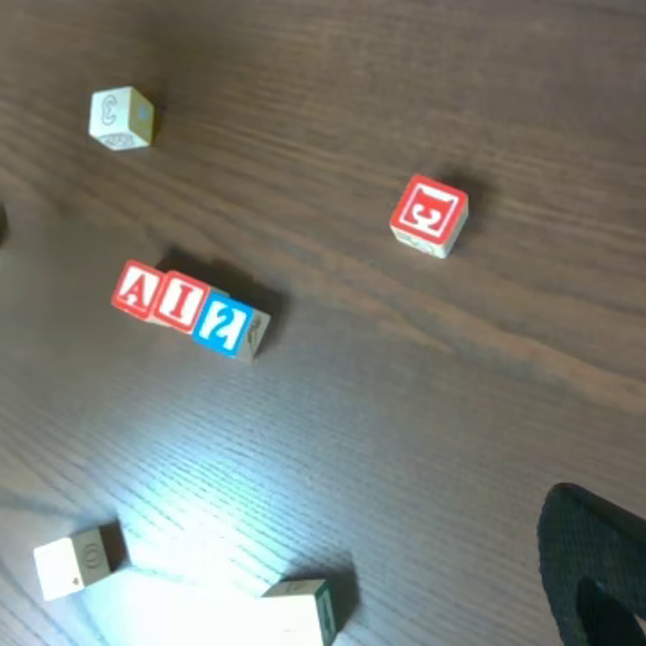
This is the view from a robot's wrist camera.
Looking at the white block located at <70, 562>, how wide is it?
4.0cm

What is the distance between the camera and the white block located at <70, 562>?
34.7cm

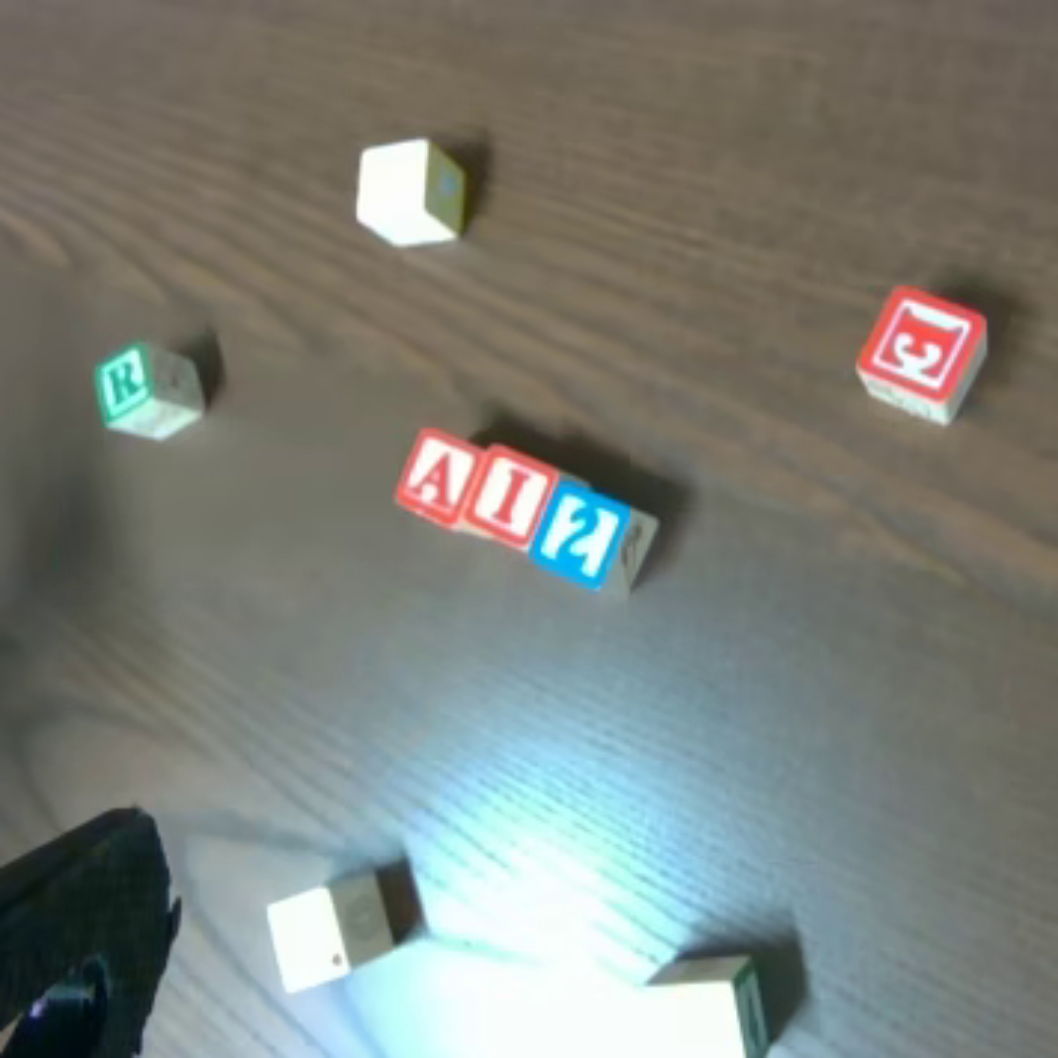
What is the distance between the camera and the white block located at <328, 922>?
34.7cm

